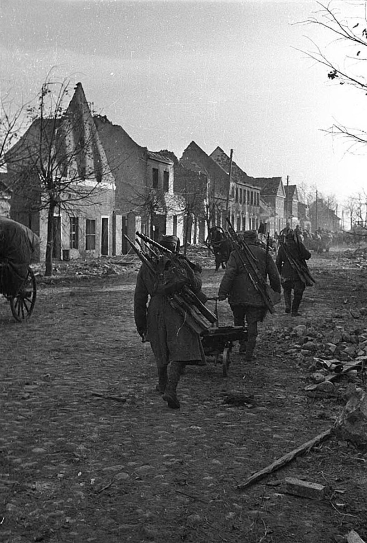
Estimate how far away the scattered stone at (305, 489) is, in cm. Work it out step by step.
Edge pixels: (283, 484), (325, 494)
Real span: about 29.4 cm
Apparent span = sqrt((325 - 283)^2 + (494 - 484)^2) = 43 px
Focal length: about 630 px
Depth = focal length * real span / apparent span = 630 * 29.4 / 43 = 430.7 cm
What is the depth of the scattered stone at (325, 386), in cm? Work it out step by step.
Edge pixels: (316, 385), (335, 388)
Real span: about 21.5 cm
Apparent span = sqrt((335 - 316)^2 + (388 - 385)^2) = 19 px
Depth = focal length * real span / apparent span = 630 * 21.5 / 19 = 712.9 cm
